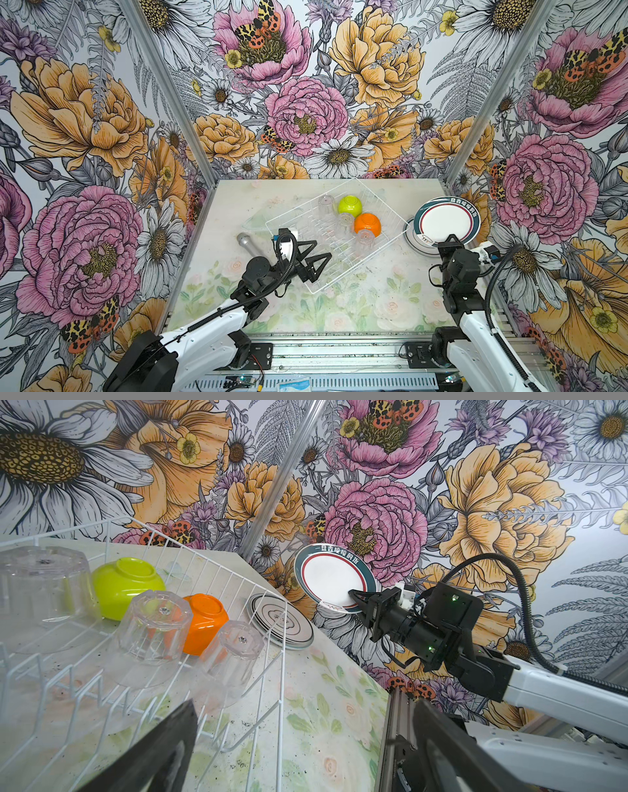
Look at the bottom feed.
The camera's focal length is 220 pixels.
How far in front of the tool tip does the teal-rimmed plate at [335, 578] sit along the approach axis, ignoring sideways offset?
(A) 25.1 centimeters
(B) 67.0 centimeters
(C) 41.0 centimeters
(C)
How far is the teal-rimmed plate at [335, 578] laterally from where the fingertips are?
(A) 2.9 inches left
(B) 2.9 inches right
(B)
